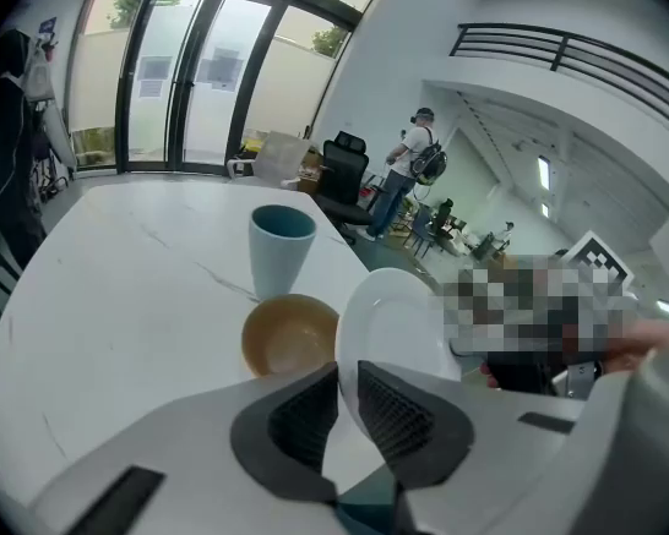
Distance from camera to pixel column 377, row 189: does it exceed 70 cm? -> Yes.
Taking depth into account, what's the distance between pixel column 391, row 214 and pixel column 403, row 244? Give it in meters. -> Roughly 0.998 m in a straight line.
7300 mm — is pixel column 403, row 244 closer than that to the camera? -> Yes.
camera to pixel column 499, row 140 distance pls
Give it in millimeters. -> About 2649 mm from the camera.
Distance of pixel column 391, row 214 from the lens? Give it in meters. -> That's 2.219 m.
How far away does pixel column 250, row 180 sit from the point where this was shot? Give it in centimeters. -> Pixel column 250, row 180 sits about 152.3 cm away.
